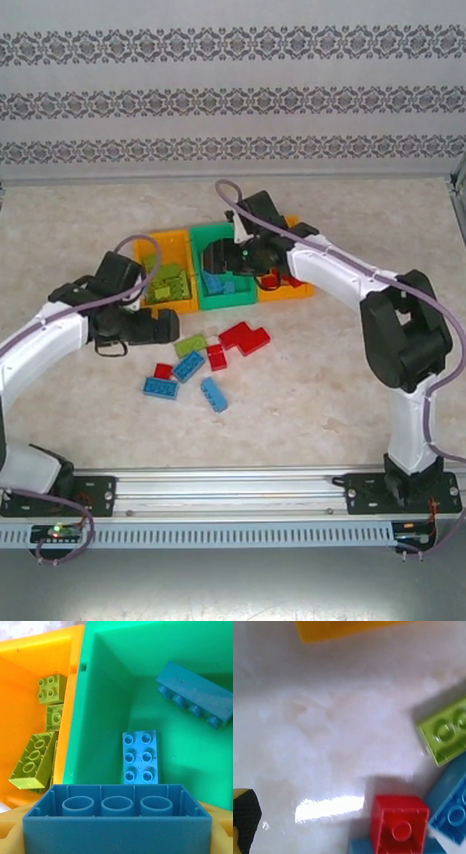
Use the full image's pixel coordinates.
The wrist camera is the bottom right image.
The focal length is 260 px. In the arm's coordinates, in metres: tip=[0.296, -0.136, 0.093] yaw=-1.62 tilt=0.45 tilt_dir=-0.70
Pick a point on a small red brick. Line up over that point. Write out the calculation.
Small red brick: pixel (400, 826)
Spot straight below the gripper: (350, 748)
Error right in the picture ≈ 0.028 m
Error up in the picture ≈ -0.048 m
Picture right, in the arm's axes = (cos(yaw), sin(yaw)) = (cos(-1.62), sin(-1.62)) = (-0.049, -0.999)
Picture up, in the arm's axes = (-sin(yaw), cos(yaw)) = (0.999, -0.049)
Move = error right · picture right + error up · picture up = 0.028 · (-0.049, -0.999) + (-0.048) · (0.999, -0.049) = (-0.049, -0.026) m
Target = tip + move = (0.296, -0.136) + (-0.049, -0.026) = (0.247, -0.162) m
Distance to move = √((-0.049)² + (-0.026)²) = 0.055 m
Lined up to begin with (within 0.02 m)? 0.055 ≥ 0.02, so no
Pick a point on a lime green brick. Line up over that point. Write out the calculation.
Lime green brick: pixel (464, 723)
Spot straight below the gripper: (350, 748)
Error right in the picture ≈ 0.077 m
Error up in the picture ≈ 0.016 m
Picture right, in the arm's axes = (cos(yaw), sin(yaw)) = (cos(-1.62), sin(-1.62)) = (-0.049, -0.999)
Picture up, in the arm's axes = (-sin(yaw), cos(yaw)) = (0.999, -0.049)
Move = error right · picture right + error up · picture up = 0.077 · (-0.049, -0.999) + 0.016 · (0.999, -0.049) = (0.012, -0.078) m
Target = tip + move = (0.296, -0.136) + (0.012, -0.078) = (0.308, -0.214) m
Distance to move = √(0.012² + (-0.078)²) = 0.079 m
Lined up to begin with (within 0.02 m)? 0.079 ≥ 0.02, so no
